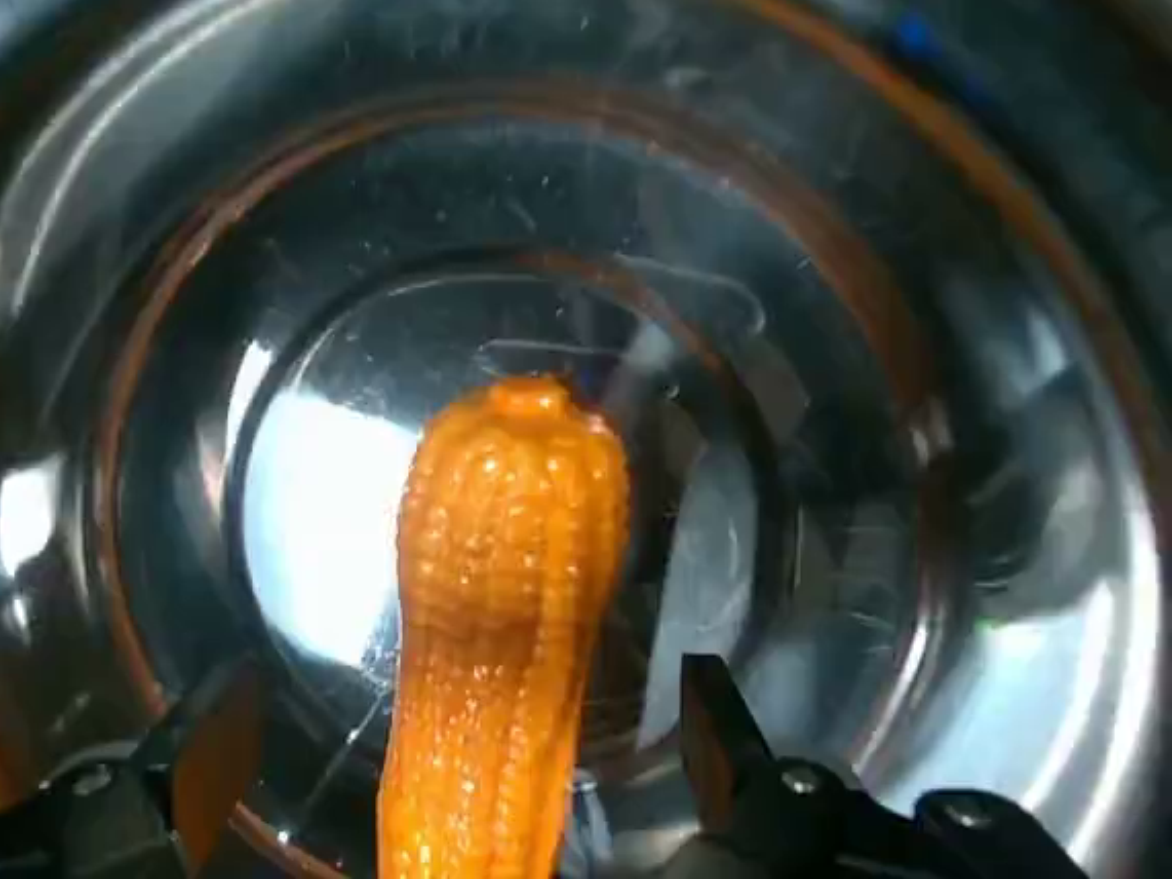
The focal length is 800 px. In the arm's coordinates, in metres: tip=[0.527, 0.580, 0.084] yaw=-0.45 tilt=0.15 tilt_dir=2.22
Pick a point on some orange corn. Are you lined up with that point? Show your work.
Orange corn: pixel (512, 508)
Where the gripper would land: (475, 665)
Error right in the picture: about 0.008 m
Error up in the picture: about 0.032 m
Picture right, in the arm's axes = (cos(yaw), sin(yaw)) = (cos(-0.45), sin(-0.45)) = (0.900, -0.435)
Picture up, in the arm's axes = (-sin(yaw), cos(yaw)) = (0.435, 0.900)
Move = error right * picture right + error up * picture up = 0.008 * (0.900, -0.435) + 0.032 * (0.435, 0.900) = (0.021, 0.025) m
Goal = tip + move = (0.527, 0.580) + (0.021, 0.025) = (0.548, 0.605) m
Length of the move = sqrt(0.021^2 + 0.025^2) = 0.033 m
Lined up (within 0.02 m)? 0.033 >= 0.02, so no
